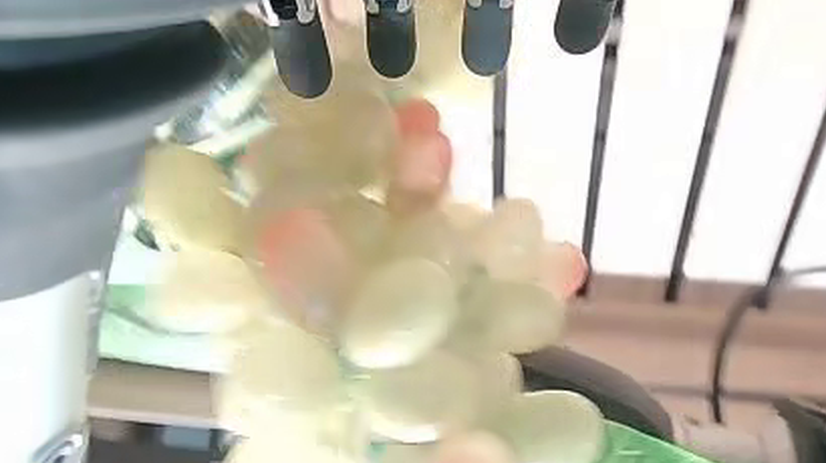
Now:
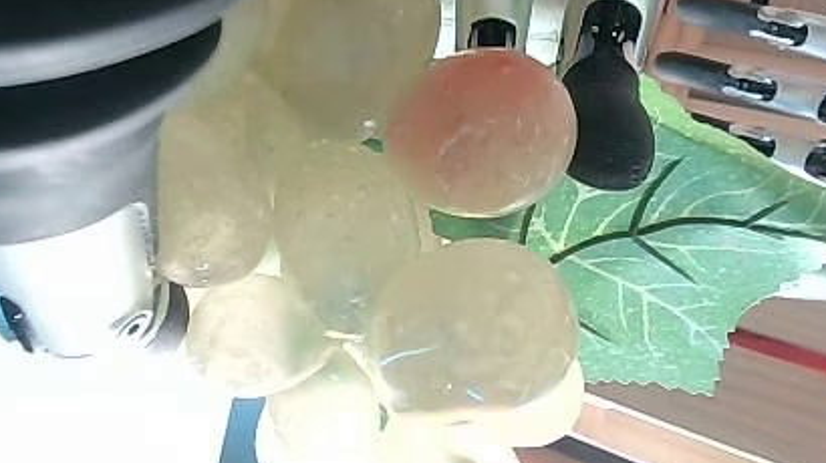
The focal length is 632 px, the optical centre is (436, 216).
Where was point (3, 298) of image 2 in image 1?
on the gripper
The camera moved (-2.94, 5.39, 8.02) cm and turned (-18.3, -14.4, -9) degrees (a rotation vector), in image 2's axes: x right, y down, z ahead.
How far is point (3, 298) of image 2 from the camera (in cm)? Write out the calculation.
Same point in image 1: it moves with the camera, so can't triangulate
Estimated depth: about 8.5 cm
